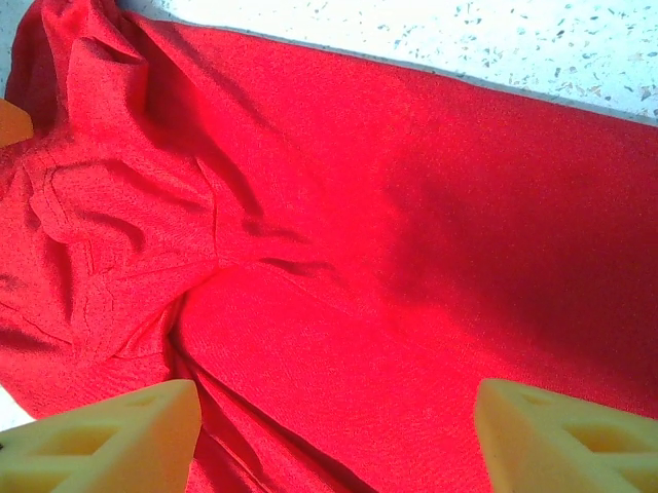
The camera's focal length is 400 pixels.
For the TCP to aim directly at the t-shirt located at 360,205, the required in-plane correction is 1.1 centimetres right and 1.4 centimetres up.
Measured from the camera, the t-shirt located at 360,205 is 17.0 centimetres away.
